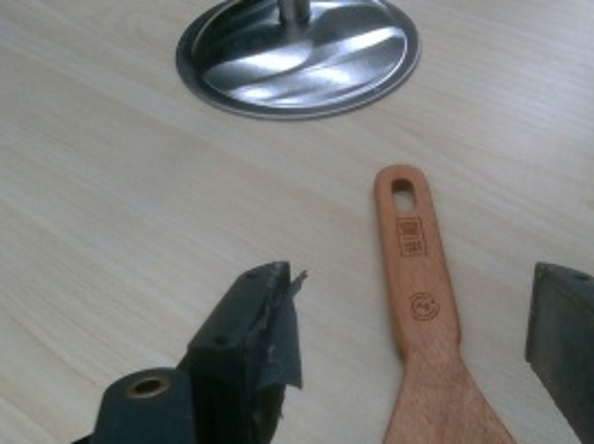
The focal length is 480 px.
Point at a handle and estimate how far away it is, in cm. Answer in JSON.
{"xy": [427, 330], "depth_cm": 17.2}
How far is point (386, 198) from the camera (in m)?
0.21
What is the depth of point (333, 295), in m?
0.19
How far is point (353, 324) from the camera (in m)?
0.19
